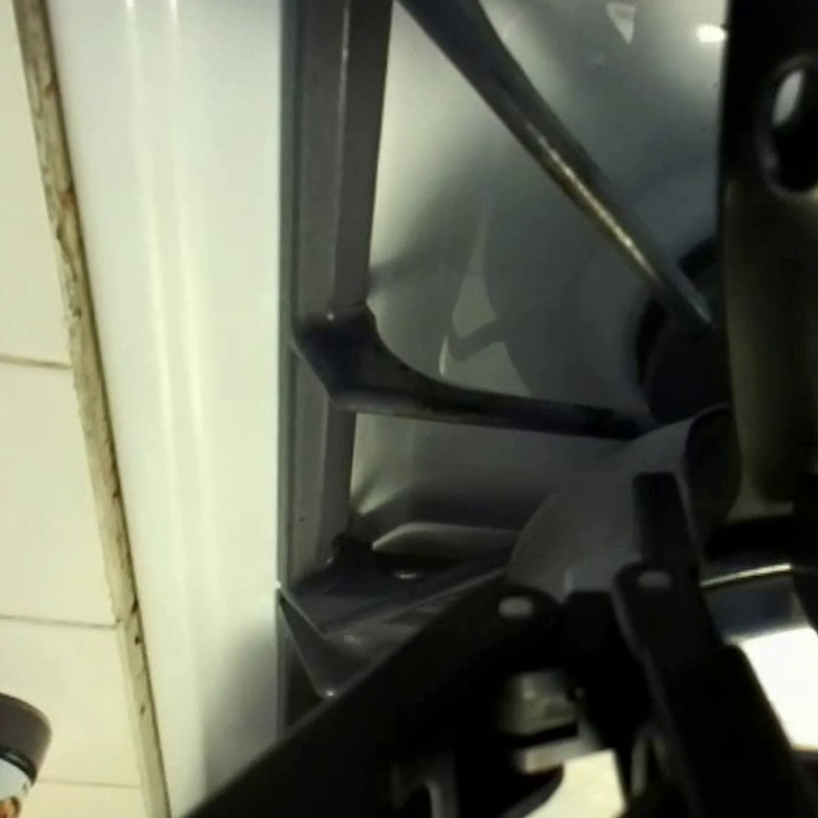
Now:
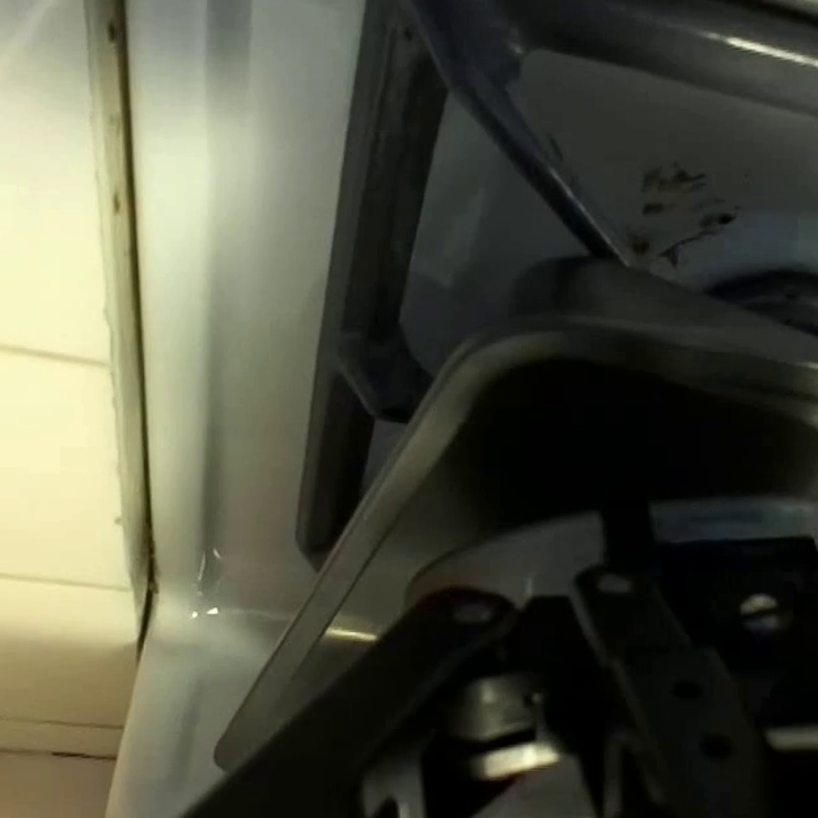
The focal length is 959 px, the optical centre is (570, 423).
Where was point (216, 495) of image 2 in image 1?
out of view
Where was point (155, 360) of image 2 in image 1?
[171, 780]
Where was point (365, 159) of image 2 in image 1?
[291, 687]
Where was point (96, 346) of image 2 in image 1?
[133, 782]
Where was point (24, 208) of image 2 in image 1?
[87, 729]
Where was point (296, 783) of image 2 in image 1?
on the gripper
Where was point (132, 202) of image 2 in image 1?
[152, 715]
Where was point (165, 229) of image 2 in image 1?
[173, 725]
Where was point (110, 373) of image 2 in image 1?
[142, 794]
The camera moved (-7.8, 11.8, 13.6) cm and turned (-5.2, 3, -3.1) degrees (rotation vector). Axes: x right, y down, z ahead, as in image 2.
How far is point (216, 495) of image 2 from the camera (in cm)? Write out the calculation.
In image 1: out of view, so can't triangulate
Depth by eye ≈ 31.1 cm
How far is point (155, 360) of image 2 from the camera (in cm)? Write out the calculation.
In image 1: (171, 780)
Lens distortion: small
Corrected for the turn = (171, 780) rotated by (5.2, -3, 3.1) degrees = (107, 668)
Shift in y = 668 − 360 = 308 px
Pixels from centre = 668 − 423 = 245 px
Depth = (focal length × move down − pixels from centre × move ahead) ÷ shift = (959 × 11.8 − 245 × 13.6) ÷ 308 = (11316.2 − 3332) ÷ 308 = 7984.2 ÷ 308 = 25.9 cm
